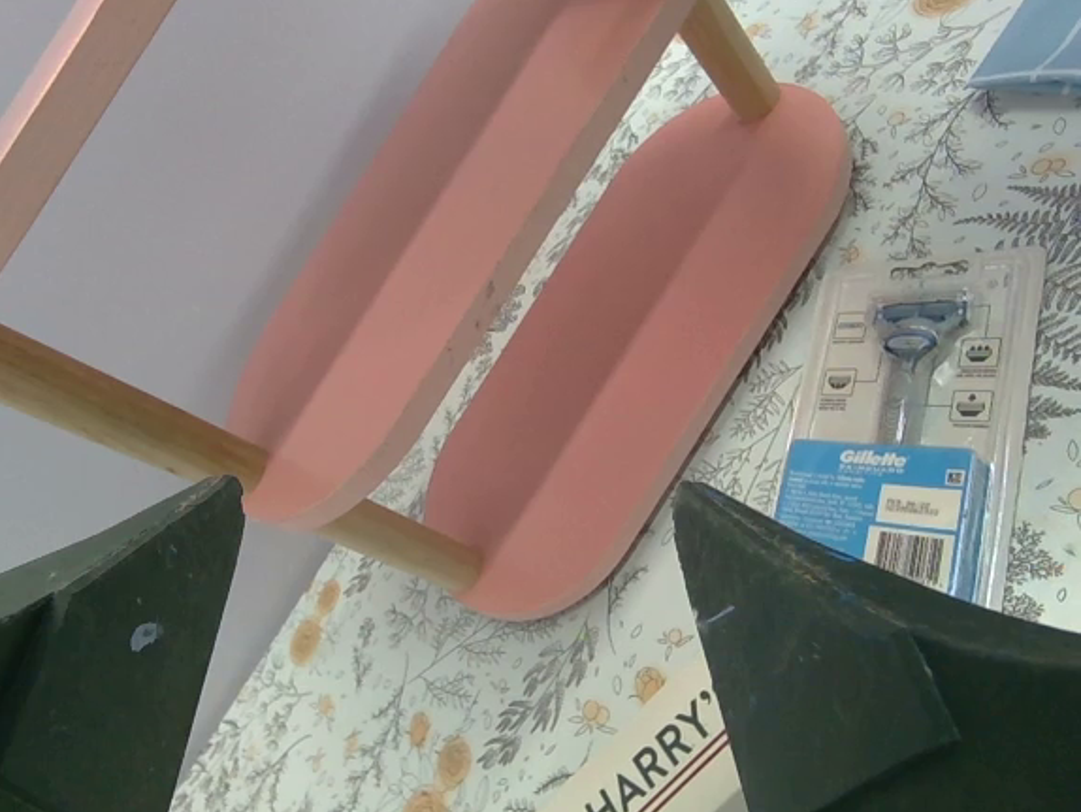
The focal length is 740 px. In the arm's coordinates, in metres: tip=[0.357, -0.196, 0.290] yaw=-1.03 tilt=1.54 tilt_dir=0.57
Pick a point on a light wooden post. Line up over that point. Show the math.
Light wooden post: pixel (710, 31)
Spot straight below the gripper: (879, 740)
Offset right in the picture ≈ 0.056 m, ignoring height (the point only appears left of the landing spot because of the viewpoint)
Offset up in the picture ≈ 0.359 m
Picture right, in the arm's axes = (cos(yaw), sin(yaw)) = (cos(-1.03), sin(-1.03)) = (0.515, -0.857)
Picture up, in the arm's axes = (-sin(yaw), cos(yaw)) = (0.857, 0.515)
Move = offset right × picture right + offset up × picture up = 0.056 × (0.515, -0.857) + 0.359 × (0.857, 0.515) = (0.337, 0.137) m
New position = tip + move = (0.357, -0.196) + (0.337, 0.137) = (0.694, -0.059) m
Length of the move = √(0.337² + 0.137²) = 0.364 m
Lined up before the move (within 0.02 m)? 0.364 ≥ 0.02, so no
